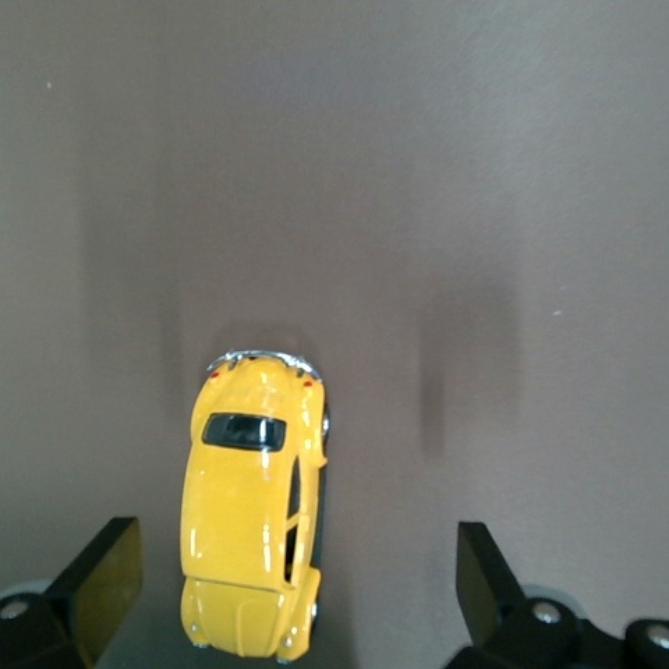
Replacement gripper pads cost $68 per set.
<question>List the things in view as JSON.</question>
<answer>["yellow toy car", "black gripper fingers", "grey surface"]</answer>
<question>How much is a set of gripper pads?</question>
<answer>A set of gripper pads costs $68.</answer>
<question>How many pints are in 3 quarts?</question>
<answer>6 pints</answer>
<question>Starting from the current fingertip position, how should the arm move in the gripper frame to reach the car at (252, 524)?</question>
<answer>Left by 15mm, up by 3mm, back by 1mm.</answer>
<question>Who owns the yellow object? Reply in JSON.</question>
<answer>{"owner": null, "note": "can't tell from the photo"}</answer>
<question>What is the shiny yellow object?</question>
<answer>A toy car</answer>
